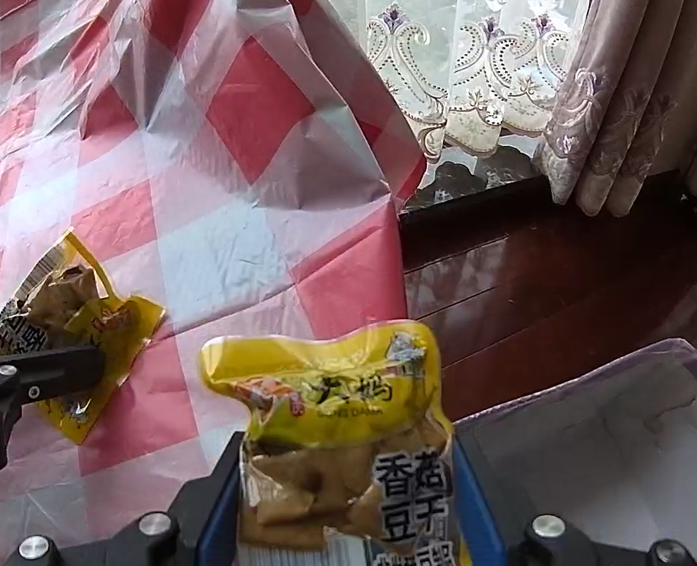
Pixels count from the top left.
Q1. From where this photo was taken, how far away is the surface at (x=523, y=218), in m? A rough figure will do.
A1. 1.12

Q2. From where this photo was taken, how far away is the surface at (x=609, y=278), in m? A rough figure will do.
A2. 1.01

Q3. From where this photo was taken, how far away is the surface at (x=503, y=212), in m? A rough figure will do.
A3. 1.07

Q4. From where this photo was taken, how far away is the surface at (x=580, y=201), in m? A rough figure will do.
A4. 0.97

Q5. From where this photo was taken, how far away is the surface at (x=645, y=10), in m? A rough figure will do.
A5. 0.55

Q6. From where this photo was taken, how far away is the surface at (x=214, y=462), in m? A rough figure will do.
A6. 0.14

